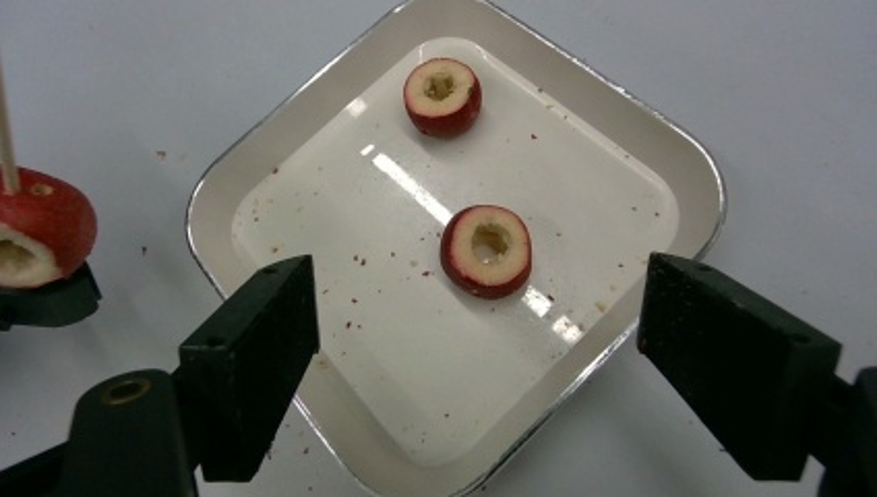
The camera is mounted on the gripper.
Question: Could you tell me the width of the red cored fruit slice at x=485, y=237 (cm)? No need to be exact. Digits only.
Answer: 3

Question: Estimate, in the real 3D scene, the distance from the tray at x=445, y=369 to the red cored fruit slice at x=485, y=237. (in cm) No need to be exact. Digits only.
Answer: 5

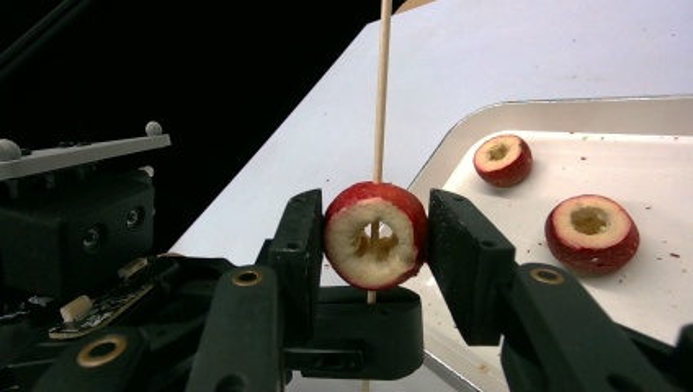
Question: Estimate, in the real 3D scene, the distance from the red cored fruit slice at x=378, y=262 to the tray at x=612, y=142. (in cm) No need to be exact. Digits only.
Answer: 16

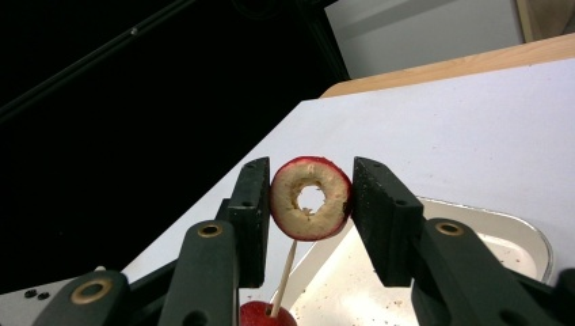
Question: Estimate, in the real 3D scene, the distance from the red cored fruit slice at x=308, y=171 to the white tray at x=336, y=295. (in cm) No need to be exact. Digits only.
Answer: 18

